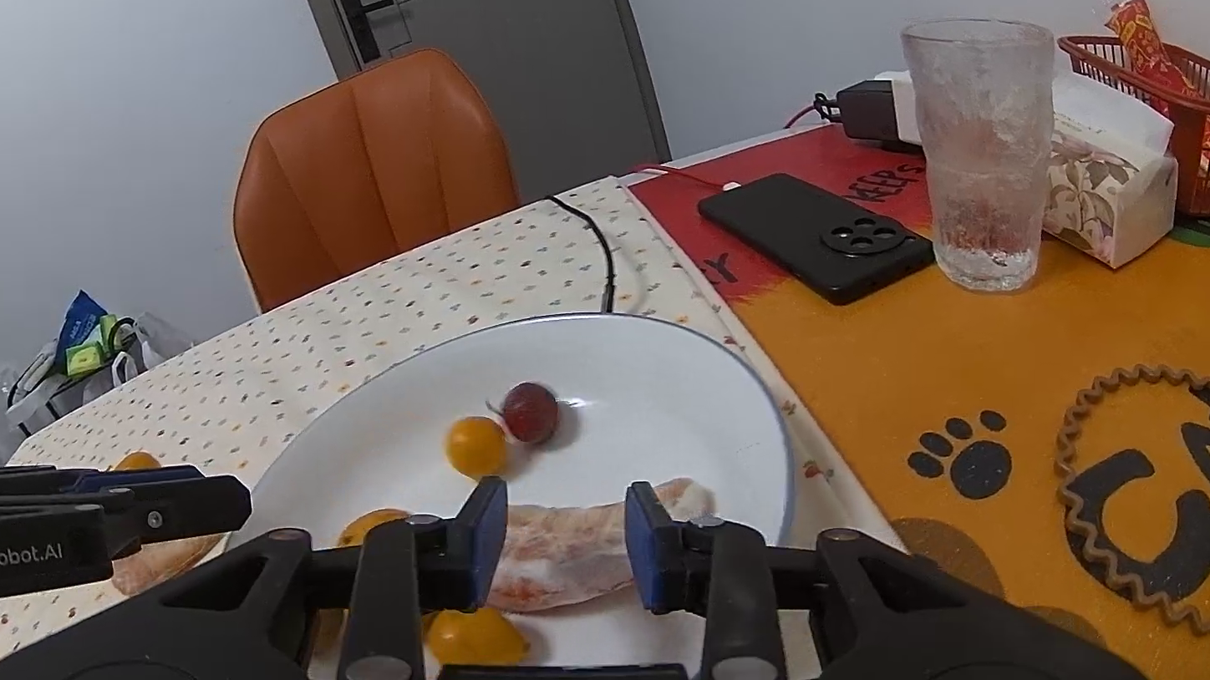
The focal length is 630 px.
From the image, the width of the red fruit at (x=529, y=412) is estimated at 25 millimeters.
Of the red fruit at (x=529, y=412) and the pomelo segment at (x=561, y=541), the shallower in depth is the pomelo segment.
The 3D distance between the plate at (x=712, y=393) and the red fruit at (x=529, y=412) comes to 75 millimeters.
